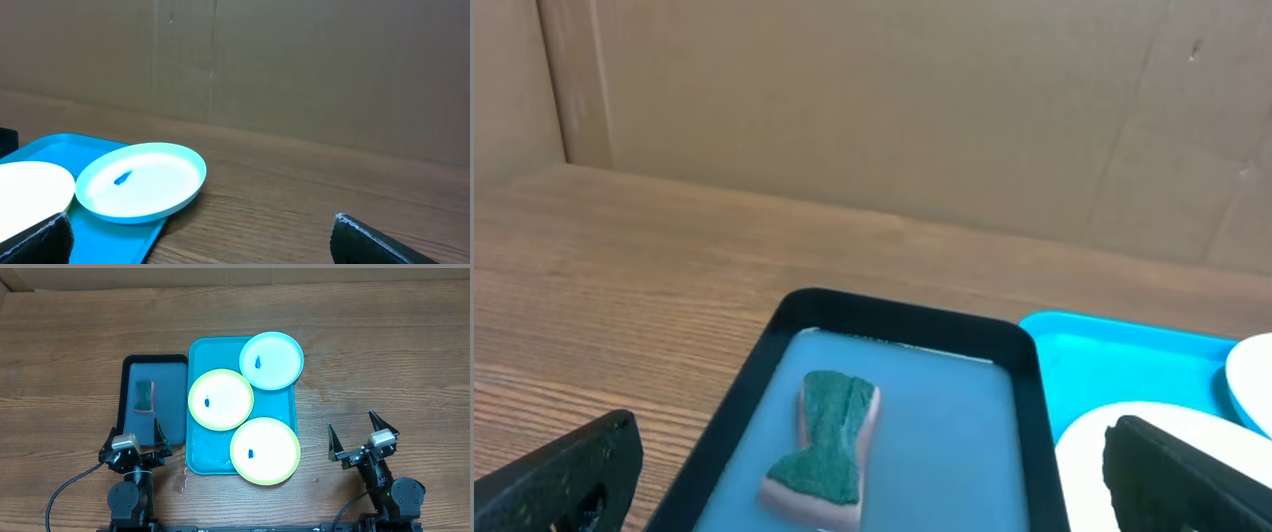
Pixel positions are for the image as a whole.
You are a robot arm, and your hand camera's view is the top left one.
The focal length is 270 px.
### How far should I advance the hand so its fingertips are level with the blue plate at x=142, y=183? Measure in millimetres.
Approx. 269 millimetres.

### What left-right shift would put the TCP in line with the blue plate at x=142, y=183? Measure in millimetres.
90 millimetres to the left.

